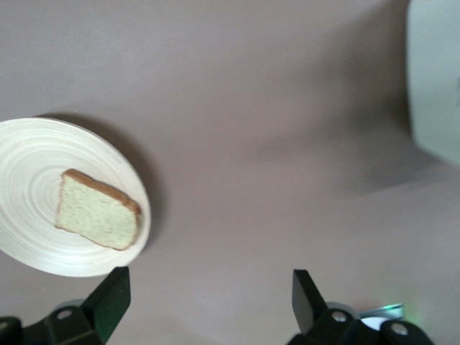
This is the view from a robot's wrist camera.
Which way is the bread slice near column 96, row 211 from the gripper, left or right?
Left
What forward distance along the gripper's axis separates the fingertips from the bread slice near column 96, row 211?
295 millimeters
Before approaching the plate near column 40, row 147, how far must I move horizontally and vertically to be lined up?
288 millimeters left, then 69 millimeters up
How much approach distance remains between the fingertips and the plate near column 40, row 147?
283 millimeters
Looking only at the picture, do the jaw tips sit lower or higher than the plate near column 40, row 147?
Lower
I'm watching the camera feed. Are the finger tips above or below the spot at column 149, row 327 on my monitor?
Above
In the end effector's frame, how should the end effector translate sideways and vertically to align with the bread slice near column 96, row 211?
211 millimeters left, then 37 millimeters down
